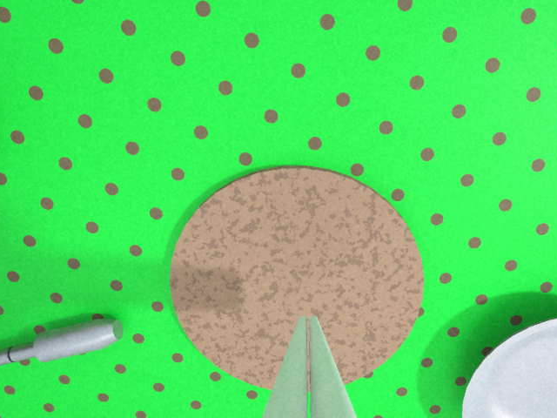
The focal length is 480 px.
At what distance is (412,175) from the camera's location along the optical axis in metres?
0.17

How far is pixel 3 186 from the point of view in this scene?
0.18m

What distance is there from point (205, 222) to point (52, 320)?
3.15 inches

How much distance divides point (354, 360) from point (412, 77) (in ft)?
0.37

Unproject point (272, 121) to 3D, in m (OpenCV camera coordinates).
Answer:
(-0.002, -0.030, 0.167)

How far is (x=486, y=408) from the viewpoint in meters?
0.20

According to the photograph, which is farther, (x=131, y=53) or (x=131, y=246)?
(x=131, y=246)

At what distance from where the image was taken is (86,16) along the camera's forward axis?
0.522ft

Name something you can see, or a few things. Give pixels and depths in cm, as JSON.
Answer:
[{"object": "plug", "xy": [56, 344], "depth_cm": 19.1}, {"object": "coaster", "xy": [294, 269], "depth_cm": 18.1}]

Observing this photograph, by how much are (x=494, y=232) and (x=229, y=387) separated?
0.13 metres

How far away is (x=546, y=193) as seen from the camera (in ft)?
0.55

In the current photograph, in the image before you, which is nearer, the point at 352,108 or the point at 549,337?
the point at 352,108

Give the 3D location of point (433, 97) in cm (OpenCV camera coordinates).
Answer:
(5.3, -3.8, 16.0)

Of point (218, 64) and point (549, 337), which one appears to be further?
point (549, 337)

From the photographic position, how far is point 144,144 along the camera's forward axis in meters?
0.17

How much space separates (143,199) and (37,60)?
0.06m

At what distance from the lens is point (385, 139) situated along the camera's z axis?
166mm

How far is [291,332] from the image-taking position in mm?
191
